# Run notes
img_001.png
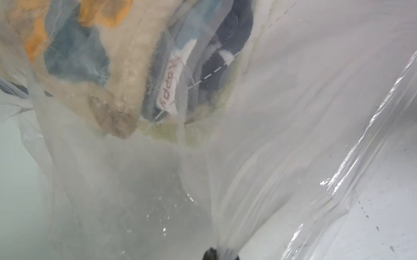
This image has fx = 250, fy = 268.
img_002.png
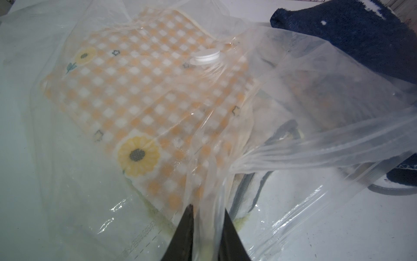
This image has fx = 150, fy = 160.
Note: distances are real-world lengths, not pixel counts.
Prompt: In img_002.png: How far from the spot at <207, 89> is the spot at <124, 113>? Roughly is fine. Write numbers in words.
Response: Twelve centimetres

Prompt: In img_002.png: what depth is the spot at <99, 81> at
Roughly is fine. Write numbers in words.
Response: Twenty-one centimetres

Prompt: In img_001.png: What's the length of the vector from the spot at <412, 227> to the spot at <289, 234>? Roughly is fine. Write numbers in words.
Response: Eleven centimetres

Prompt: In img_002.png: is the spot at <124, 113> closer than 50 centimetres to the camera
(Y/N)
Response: Y

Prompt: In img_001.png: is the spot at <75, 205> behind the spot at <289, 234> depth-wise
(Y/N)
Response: Y

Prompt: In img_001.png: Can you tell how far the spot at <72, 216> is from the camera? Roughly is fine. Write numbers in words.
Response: Thirty-six centimetres

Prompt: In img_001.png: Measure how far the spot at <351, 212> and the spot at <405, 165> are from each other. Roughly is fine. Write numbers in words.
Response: Seven centimetres

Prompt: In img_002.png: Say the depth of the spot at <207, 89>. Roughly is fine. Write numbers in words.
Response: Twenty-one centimetres

